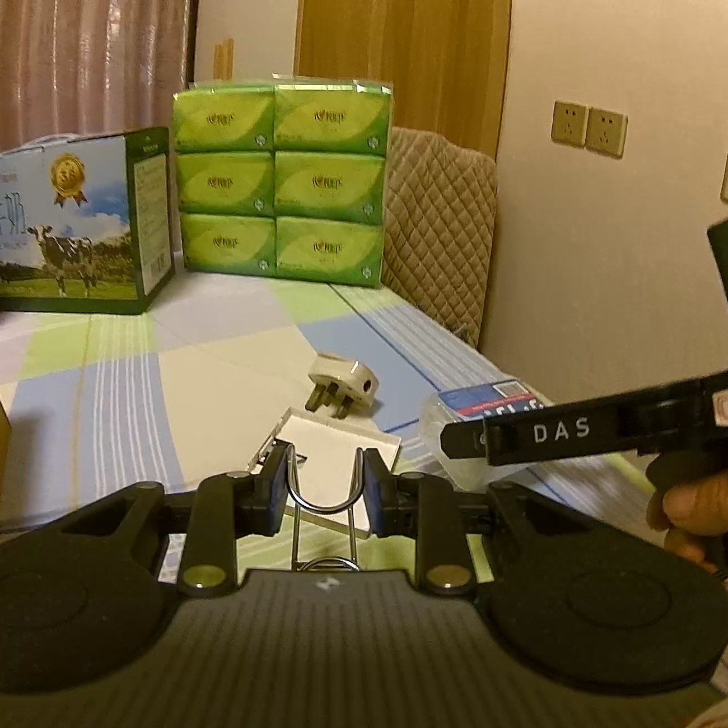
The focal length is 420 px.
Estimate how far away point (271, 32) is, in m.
0.575
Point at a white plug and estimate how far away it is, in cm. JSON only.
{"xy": [348, 382], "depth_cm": 29.2}
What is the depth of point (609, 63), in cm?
50.6
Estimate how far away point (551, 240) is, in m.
0.761
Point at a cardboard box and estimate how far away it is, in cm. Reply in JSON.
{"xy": [65, 223], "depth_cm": 36.6}
